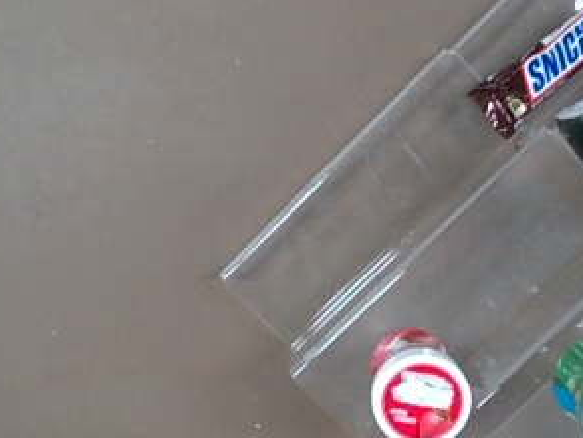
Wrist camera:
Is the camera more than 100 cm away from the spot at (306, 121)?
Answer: Nope
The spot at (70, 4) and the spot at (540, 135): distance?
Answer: Approximately 35.7 cm
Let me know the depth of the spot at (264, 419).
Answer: Approximately 59.1 cm
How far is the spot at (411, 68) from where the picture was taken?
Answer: Approximately 56.9 cm
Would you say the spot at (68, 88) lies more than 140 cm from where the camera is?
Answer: Nope
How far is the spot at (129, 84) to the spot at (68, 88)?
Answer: Approximately 4.6 cm
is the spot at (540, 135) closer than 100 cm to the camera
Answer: Yep
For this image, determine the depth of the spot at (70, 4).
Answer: Approximately 58.6 cm
